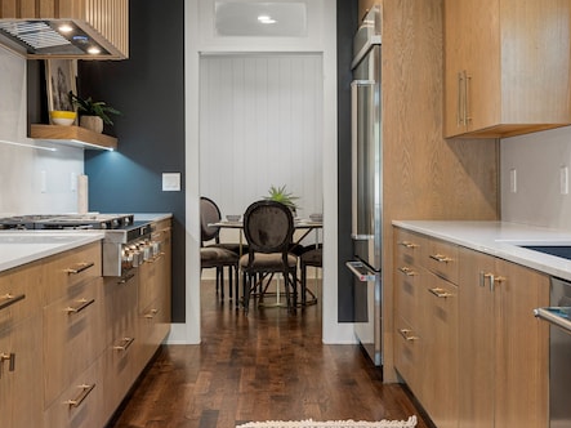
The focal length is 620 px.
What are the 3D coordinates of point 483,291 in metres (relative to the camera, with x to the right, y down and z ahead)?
(0.63, 0.25, 1.97)

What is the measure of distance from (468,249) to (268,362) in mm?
1985

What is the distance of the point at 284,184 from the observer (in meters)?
7.19

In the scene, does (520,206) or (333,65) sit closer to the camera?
(520,206)

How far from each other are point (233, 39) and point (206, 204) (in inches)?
96.4

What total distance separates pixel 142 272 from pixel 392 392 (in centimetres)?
145

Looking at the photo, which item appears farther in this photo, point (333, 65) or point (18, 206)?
point (333, 65)

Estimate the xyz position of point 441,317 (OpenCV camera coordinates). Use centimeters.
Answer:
(62, 41, 250)

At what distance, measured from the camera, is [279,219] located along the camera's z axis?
5.32 metres

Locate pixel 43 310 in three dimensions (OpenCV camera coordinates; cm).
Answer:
(-71, 28, 183)

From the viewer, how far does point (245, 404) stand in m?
3.09

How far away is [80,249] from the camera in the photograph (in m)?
2.21

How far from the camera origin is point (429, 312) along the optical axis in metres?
2.69

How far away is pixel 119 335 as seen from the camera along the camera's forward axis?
9.07 feet

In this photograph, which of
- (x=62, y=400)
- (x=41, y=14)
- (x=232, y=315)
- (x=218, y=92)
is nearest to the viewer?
(x=62, y=400)

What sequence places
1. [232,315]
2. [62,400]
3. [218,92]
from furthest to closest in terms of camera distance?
[218,92] > [232,315] > [62,400]

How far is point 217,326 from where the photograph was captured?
4.83 m

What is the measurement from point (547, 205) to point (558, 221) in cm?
14

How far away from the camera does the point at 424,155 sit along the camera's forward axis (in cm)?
345

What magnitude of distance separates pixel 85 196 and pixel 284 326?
1828mm

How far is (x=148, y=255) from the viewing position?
3212 mm

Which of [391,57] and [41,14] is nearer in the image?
[41,14]

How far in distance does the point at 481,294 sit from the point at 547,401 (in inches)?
19.9
